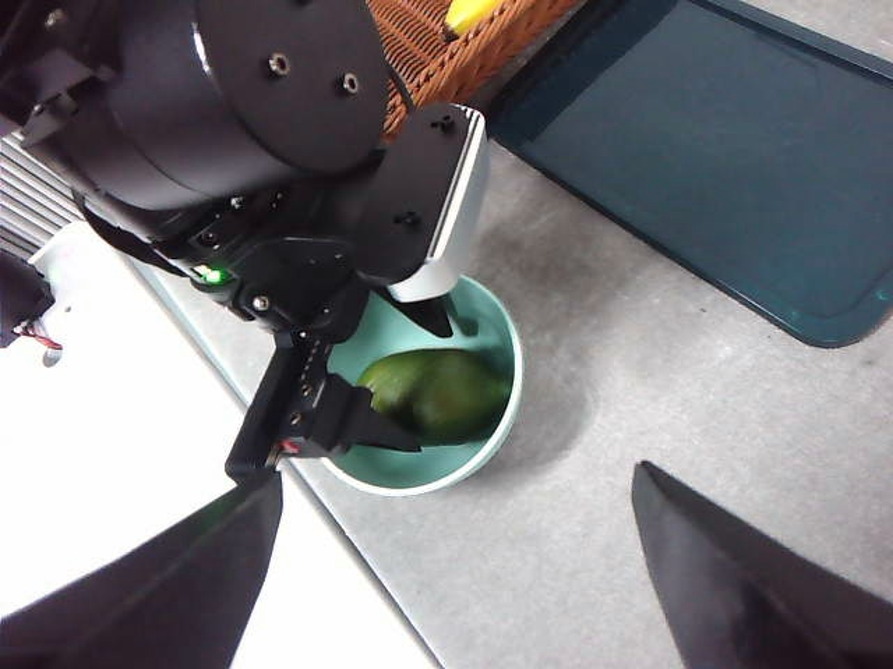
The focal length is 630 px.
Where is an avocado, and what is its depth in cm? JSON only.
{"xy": [440, 392], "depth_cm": 31.1}
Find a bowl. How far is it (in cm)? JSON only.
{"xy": [406, 481], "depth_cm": 31.4}
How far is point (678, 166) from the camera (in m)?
0.374
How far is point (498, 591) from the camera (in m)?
0.319
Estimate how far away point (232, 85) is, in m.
0.138
